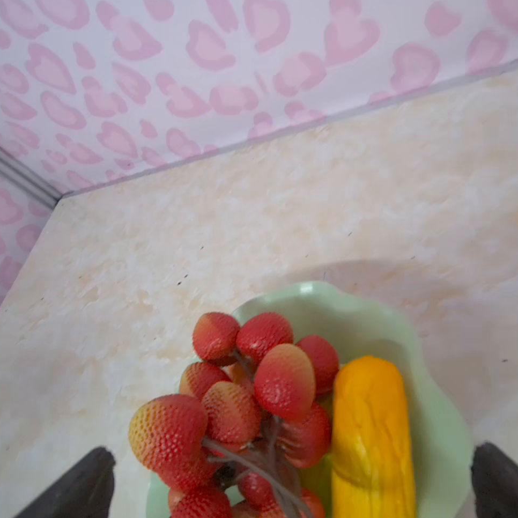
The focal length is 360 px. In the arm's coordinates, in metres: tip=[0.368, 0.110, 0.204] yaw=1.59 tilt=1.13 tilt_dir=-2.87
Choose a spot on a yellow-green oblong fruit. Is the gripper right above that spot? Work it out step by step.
Yellow-green oblong fruit: pixel (374, 472)
Where the gripper would land: (406, 495)
Error right in the picture ≈ -0.014 m
Error up in the picture ≈ 0.009 m
Picture right, in the arm's axes = (cos(yaw), sin(yaw)) = (cos(1.59), sin(1.59)) = (-0.019, 1.000)
Picture up, in the arm's axes = (-sin(yaw), cos(yaw)) = (-1.000, -0.019)
Move = error right · picture right + error up · picture up = -0.014 · (-0.019, 1.000) + 0.009 · (-1.000, -0.019) = (-0.009, -0.014) m
New position = tip + move = (0.368, 0.110) + (-0.009, -0.014) = (0.359, 0.096) m
Length of the move = √((-0.009)² + (-0.014)²) = 0.017 m
Lined up (within 0.02 m)? 0.017 < 0.02, so yes
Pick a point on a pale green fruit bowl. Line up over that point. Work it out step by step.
Pale green fruit bowl: pixel (363, 327)
Where the gripper would land: (406, 495)
Error right in the picture ≈ -0.015 m
Error up in the picture ≈ 0.098 m
Picture right, in the arm's axes = (cos(yaw), sin(yaw)) = (cos(1.59), sin(1.59)) = (-0.019, 1.000)
Picture up, in the arm's axes = (-sin(yaw), cos(yaw)) = (-1.000, -0.019)
Move = error right · picture right + error up · picture up = -0.015 · (-0.019, 1.000) + 0.098 · (-1.000, -0.019) = (-0.098, -0.017) m
New position = tip + move = (0.368, 0.110) + (-0.098, -0.017) = (0.270, 0.093) m
Length of the move = √((-0.098)² + (-0.017)²) = 0.099 m
Lined up to begin with (within 0.02 m)? 0.099 ≥ 0.02, so no
